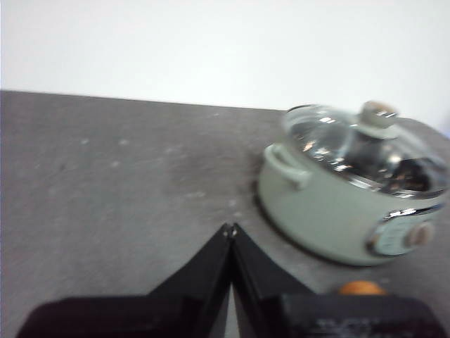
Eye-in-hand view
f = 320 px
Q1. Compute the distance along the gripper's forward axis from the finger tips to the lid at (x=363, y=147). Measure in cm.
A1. About 32.0 cm along the axis.

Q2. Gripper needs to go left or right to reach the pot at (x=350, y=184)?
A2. Going by the photo, right.

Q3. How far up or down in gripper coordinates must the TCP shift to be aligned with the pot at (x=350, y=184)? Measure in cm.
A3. Go 7.2 cm down.

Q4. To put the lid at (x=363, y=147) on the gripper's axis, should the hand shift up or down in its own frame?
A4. Move the gripper down.

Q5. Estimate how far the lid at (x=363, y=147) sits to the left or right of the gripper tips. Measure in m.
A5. Looks like 0.188 m right.

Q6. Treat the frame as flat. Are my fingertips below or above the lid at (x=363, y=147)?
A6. In the frame, the fingertips are below the lid at (x=363, y=147).

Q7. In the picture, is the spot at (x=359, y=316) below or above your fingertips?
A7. In the picture, the spot at (x=359, y=316) is below the fingertips.

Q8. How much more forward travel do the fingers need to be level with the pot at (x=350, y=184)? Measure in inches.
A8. Approximately 8.6 in.

